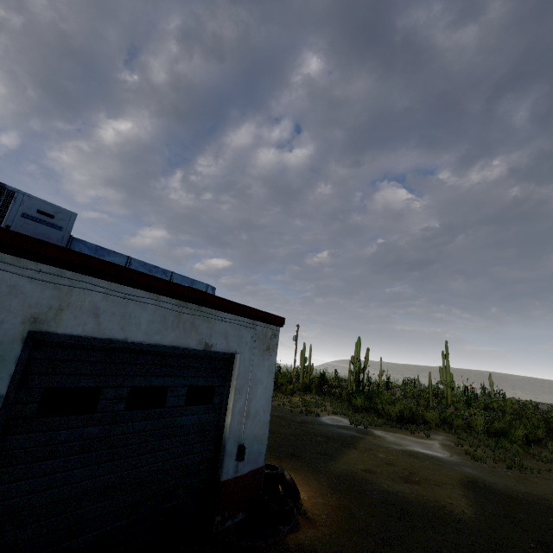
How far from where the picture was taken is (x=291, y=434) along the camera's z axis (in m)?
14.2

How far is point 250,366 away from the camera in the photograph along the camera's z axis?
245 inches

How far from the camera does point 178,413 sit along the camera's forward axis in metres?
4.88

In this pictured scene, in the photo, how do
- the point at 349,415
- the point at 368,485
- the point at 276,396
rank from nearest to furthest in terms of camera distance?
the point at 368,485 → the point at 349,415 → the point at 276,396

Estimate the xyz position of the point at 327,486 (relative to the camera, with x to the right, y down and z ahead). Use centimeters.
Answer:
(151, 630, 828)

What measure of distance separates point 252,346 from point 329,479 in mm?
5905

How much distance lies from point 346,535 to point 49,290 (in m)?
7.21

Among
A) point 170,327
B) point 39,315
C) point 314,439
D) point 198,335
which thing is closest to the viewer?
point 39,315

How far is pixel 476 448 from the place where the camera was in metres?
16.0

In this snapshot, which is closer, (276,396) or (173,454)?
(173,454)

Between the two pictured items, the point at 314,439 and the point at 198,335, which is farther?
the point at 314,439

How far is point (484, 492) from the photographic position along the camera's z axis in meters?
9.42

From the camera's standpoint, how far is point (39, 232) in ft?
13.5

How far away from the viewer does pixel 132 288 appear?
423cm

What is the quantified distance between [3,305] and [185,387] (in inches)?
115

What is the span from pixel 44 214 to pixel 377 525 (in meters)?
9.16

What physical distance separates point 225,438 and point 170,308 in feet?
9.57

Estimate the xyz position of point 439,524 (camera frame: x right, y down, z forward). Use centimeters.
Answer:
(405, 618, 688)

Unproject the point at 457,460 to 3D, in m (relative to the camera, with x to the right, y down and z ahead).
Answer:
(8.80, 8.93, 13.45)

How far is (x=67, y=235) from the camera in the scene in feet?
14.4

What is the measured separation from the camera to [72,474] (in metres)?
3.59

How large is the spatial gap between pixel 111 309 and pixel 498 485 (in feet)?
47.9

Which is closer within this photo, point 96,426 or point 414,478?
point 96,426
